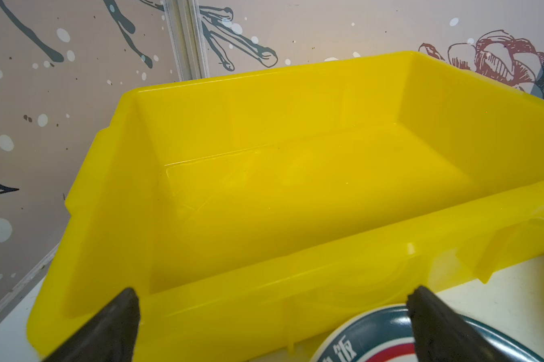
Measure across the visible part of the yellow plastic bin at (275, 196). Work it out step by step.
Actual size ≈ 24.0 cm
Edges: (286, 68), (366, 309)
Size in pixels = sqrt((366 - 286)^2 + (309 - 68)^2) = 254 px
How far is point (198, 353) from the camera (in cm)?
14.8
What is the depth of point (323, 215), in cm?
25.7
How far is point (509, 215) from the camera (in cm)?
14.8
